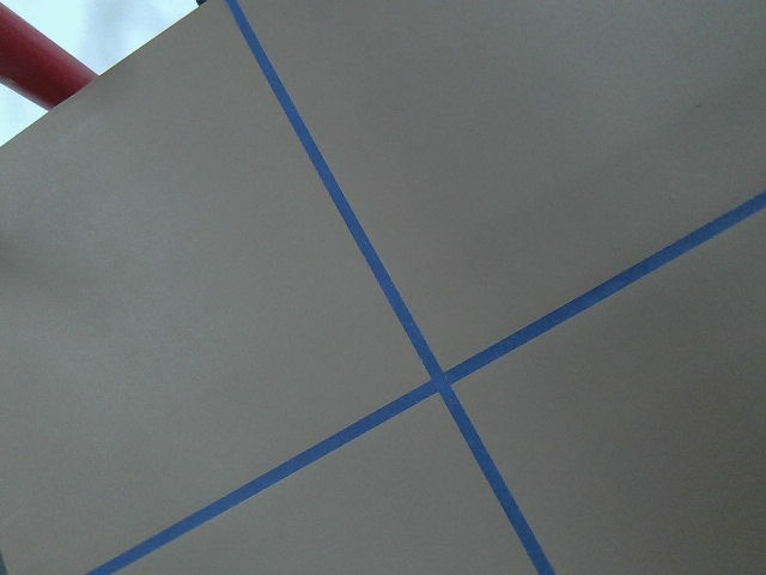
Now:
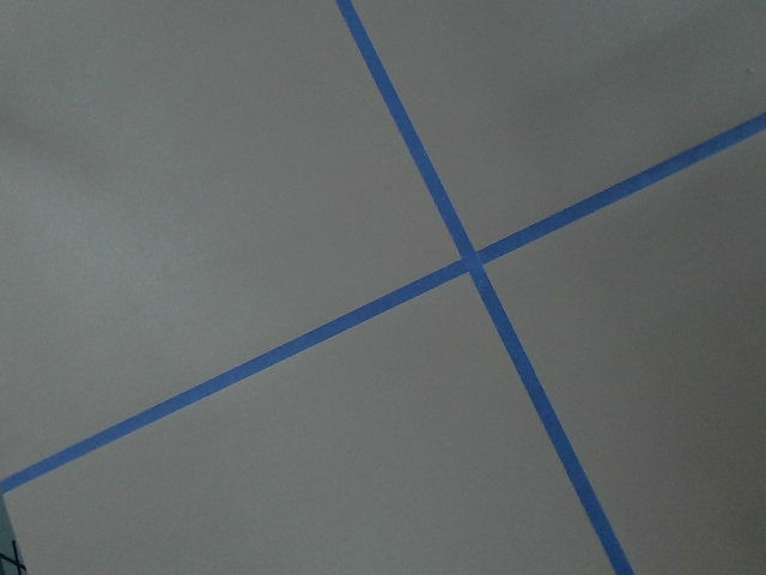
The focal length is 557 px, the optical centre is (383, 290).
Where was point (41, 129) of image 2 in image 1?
[51, 278]
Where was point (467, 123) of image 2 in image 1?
[427, 257]
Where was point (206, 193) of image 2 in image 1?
[200, 330]
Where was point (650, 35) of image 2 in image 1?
[581, 171]
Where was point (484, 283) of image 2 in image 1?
[453, 402]
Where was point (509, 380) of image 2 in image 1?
[482, 492]
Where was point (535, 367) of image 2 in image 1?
[505, 478]
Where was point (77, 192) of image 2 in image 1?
[84, 333]
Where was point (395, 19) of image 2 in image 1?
[358, 168]
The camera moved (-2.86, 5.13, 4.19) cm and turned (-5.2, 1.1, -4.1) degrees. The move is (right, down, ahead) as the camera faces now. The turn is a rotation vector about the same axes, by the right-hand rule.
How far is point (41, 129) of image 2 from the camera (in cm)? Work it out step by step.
In image 1: (51, 278)
Lens distortion: small
With the camera's turn undone = (51, 278) rotated by (5.2, -1.1, 4.1) degrees = (37, 202)
Shift in y = 202 - 129 = 73 px
Pixels from centre = 202 - 290 = -88 px
Depth = (focal length * move down - pixels from centre * move ahead) / shift = (557 * 5.13 - (-88) * 4.19) / 73 = (2857.41 - (-368.72)) / 73 = 3226.13 / 73 = 44.2 cm
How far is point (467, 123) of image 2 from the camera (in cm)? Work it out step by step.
In image 1: (427, 257)
Lens distortion: small
With the camera's turn undone = (427, 257) rotated by (5.2, -1.1, 4.1) degrees = (421, 209)
Shift in y = 209 - 123 = 86 px
Pixels from centre = 209 - 290 = -81 px
Depth = (focal length * move down - pixels from centre * move ahead) / shift = (557 * 5.13 - (-81) * 4.19) / 86 = (2857.41 - (-339.39)) / 86 = 3196.8 / 86 = 37.2 cm
